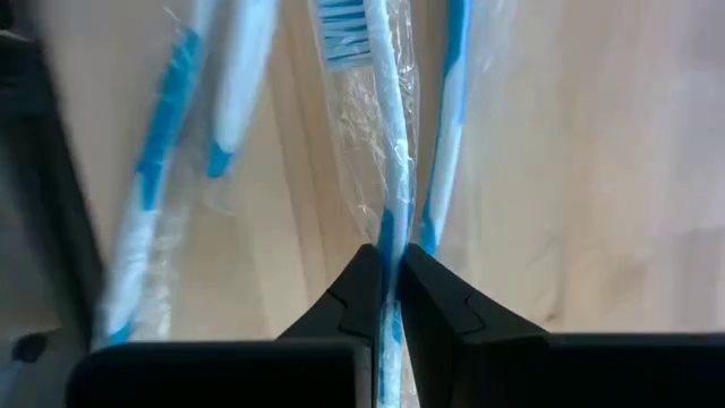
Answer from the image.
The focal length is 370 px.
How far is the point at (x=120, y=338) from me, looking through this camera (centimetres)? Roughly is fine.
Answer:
It's 15 centimetres away.
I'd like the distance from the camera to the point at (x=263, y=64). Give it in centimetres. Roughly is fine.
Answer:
It's about 13 centimetres away.
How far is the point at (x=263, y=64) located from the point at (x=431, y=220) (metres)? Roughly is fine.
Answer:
About 0.09 metres apart.
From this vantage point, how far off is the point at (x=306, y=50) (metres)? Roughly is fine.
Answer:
About 0.13 metres.
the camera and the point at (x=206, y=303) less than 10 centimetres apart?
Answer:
Nope.
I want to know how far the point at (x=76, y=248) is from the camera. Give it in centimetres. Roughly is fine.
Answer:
Approximately 14 centimetres.
